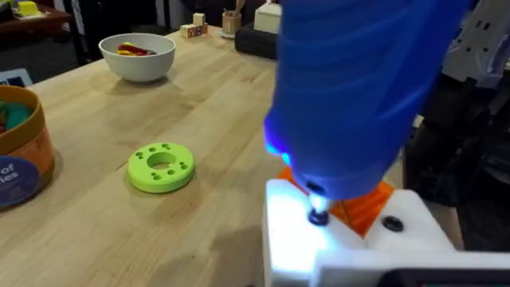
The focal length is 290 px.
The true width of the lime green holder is 8 centimeters.
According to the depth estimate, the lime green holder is 37 centimeters from the camera.
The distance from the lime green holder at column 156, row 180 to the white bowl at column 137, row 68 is 30 centimeters.
